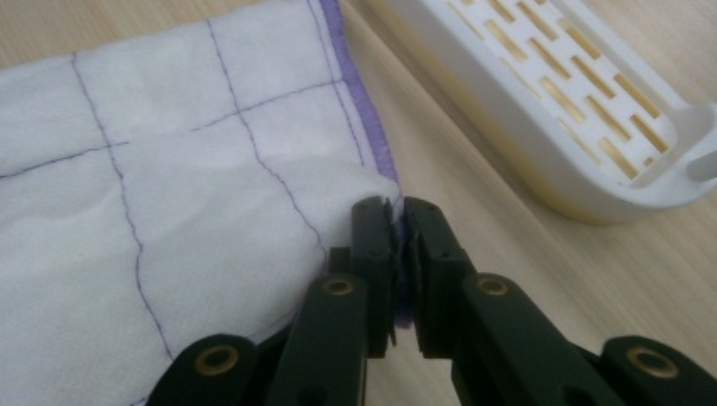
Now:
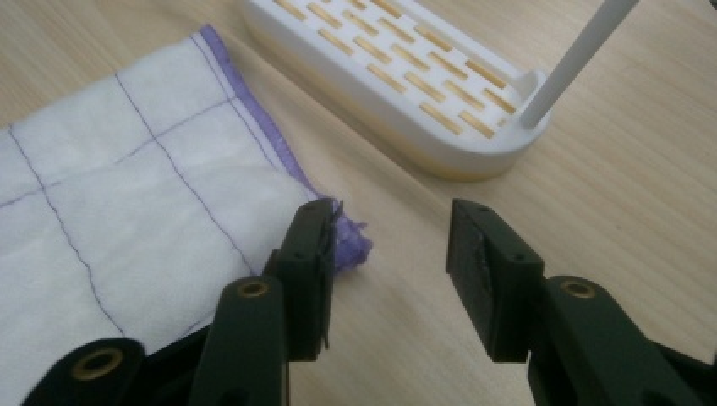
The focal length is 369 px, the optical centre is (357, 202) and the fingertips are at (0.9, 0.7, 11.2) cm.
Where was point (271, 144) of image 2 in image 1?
[372, 151]
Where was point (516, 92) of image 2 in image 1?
[672, 126]
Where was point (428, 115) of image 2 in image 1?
[566, 132]
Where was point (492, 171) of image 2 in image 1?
[624, 218]
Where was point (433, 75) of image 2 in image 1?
[573, 85]
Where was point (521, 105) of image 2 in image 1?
[685, 147]
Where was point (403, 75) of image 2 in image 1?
[537, 78]
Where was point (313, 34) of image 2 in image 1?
[442, 6]
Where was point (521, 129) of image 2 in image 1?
[686, 179]
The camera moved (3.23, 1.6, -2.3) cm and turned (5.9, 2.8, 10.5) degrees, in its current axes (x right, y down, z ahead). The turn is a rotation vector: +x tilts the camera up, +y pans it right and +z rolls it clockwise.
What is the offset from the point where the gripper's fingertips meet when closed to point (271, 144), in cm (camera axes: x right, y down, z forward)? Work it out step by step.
Match in image 1: (372, 151)
Lens distortion: small
With the camera's turn undone = (372, 151) rotated by (-5.9, -2.8, -10.5) degrees = (348, 189)
Disparity in x = 348 - 271 = 77 px
Pixels from centre = 348 - 357 = -9 px
Depth = (focal length × move right - pixels from centre × move ahead) / disparity = (369 × 3.23 - (-9) × (-2.3)) / 77 = (1191.87 - 20.7) / 77 = 1171.17 / 77 = 15.2 cm
Right of the camera = (x - centre x) × depth / focal length = (271 - 357) × 15.2 / 369 = -3.5 cm
Down from the camera = (y - centre y) × depth / focal length = (144 - 202) × 15.2 / 369 = -2.4 cm
Offset = (right, down, depth) - fingertips = (-3.5, -2.4, 15.2) - (0.9, 0.7, 11.2) = (-4.4, -3.1, 4.0) cm
Between the fingers? no
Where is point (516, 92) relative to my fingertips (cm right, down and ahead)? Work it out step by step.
Match in image 1: (672, 126)
Lens distortion: small
With the camera's turn undone = (672, 126) rotated by (-5.9, -2.8, -10.5) degrees = (621, 116)
Disparity in x = 621 - 516 = 105 px
Pixels from centre = 621 - 357 = 264 px
Depth = (focal length × move right - pixels from centre × move ahead) / disparity = (369 × 3.23 - 264 × (-2.3)) / 105 = (1191.87 - (-607.2)) / 105 = 1799.07 / 105 = 17.1 cm
Right of the camera = (x - centre x) × depth / focal length = (516 - 357) × 17.1 / 369 = 7.4 cm
Down from the camera = (y - centre y) × depth / focal length = (92 - 202) × 17.1 / 369 = -5.1 cm
Offset = (right, down, depth) - fingertips = (7.4, -5.1, 17.1) - (0.9, 0.7, 11.2) = (6.5, -5.8, 5.9) cm
Between the fingers? no
